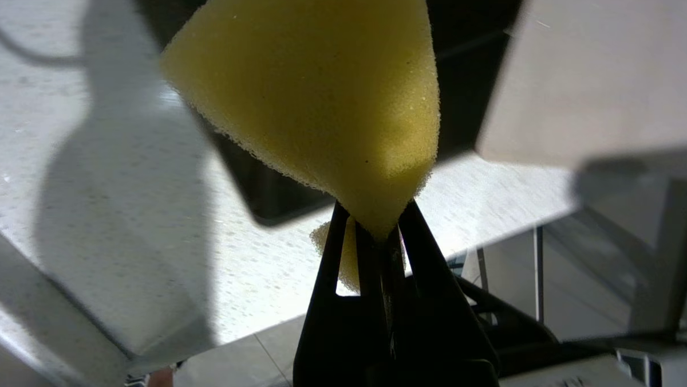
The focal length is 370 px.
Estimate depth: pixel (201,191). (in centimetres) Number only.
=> 29
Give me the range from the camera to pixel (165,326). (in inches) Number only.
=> 13
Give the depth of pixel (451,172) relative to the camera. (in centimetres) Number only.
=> 31
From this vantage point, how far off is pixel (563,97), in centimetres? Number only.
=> 31
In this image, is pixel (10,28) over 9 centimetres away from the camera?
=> Yes.
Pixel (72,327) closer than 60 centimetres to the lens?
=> Yes.
